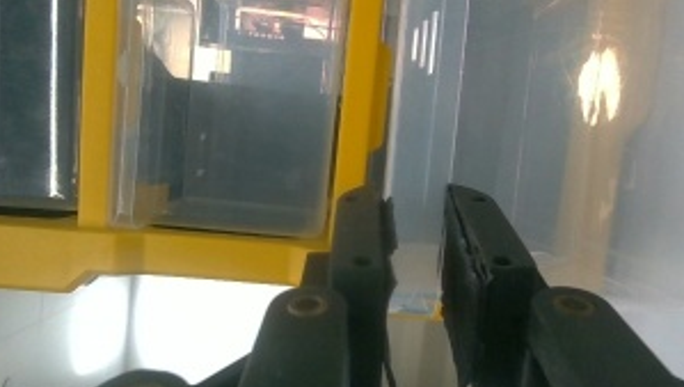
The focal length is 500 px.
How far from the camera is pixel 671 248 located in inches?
6.32

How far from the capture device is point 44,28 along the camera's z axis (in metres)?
0.186

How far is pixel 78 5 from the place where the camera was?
186 millimetres

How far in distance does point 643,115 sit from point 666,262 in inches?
1.99

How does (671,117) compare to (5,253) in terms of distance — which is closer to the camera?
(671,117)

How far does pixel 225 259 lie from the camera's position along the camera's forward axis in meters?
0.187

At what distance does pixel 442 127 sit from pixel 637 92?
109mm

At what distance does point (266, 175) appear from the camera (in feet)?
0.651

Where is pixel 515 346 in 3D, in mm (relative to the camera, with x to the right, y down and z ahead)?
(25, 22, 69)

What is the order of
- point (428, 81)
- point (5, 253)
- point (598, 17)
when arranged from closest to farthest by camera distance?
1. point (428, 81)
2. point (598, 17)
3. point (5, 253)

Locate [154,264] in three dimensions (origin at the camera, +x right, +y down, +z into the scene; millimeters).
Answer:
(-68, 26, 184)

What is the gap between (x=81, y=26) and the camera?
0.186 m

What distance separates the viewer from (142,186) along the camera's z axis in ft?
0.624

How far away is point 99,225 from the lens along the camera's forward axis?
7.23 inches

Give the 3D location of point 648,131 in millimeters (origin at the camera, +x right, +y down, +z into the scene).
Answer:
(104, -21, 163)

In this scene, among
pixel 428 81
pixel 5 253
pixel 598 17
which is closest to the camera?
pixel 428 81

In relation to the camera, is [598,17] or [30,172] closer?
[598,17]

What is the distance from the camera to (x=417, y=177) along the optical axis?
0.093 metres

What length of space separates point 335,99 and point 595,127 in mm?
96

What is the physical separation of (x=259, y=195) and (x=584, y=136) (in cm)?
12.3

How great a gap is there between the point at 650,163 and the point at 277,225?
0.446 ft

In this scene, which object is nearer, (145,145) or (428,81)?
(428,81)
